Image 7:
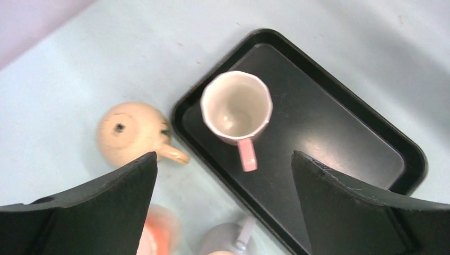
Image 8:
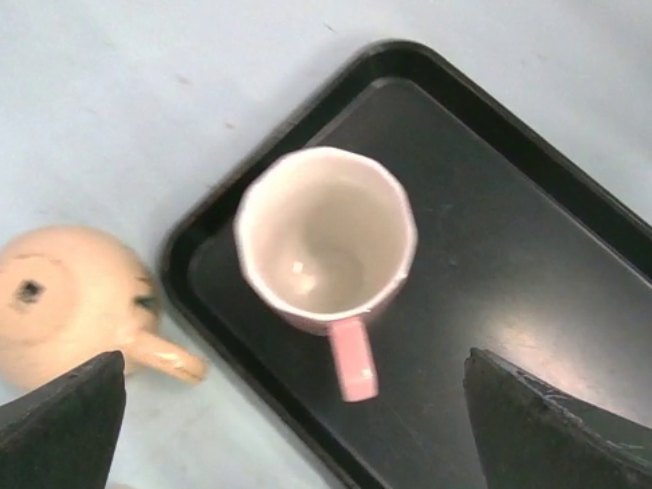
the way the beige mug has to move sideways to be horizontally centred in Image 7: right.
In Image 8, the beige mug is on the left.
